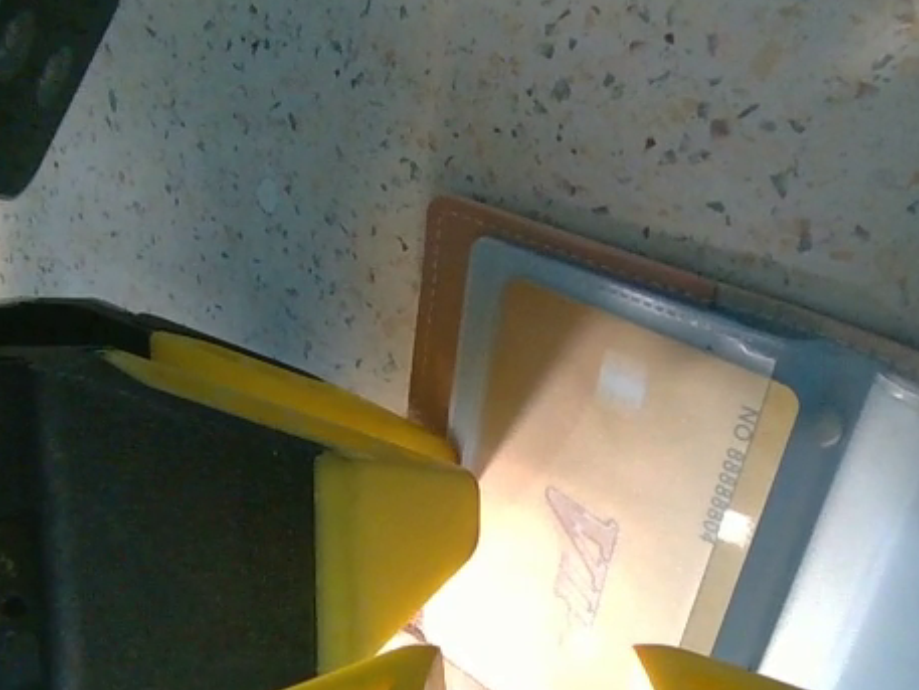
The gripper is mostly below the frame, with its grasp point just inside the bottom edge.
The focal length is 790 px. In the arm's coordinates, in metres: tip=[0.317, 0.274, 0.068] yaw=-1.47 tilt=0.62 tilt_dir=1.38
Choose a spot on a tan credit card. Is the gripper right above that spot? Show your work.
Tan credit card: at (630, 455)
Where the gripper would land: (696, 532)
Gap right in the image ≈ -0.013 m
Gap up in the image ≈ 0.010 m
Image right, in the arm's axes = (cos(yaw), sin(yaw)) = (cos(-1.47), sin(-1.47)) = (0.101, -0.995)
Image up, in the arm's axes = (-sin(yaw), cos(yaw)) = (0.995, 0.101)
Move = gap right * image right + gap up * image up = -0.013 * (0.101, -0.995) + 0.010 * (0.995, 0.101) = (0.009, 0.014) m
New position = tip + move = (0.317, 0.274) + (0.009, 0.014) = (0.326, 0.288) m
Length of the move = sqrt(0.009^2 + 0.014^2) = 0.017 m
Lined up (within 0.02 m)? 0.017 < 0.02, so yes
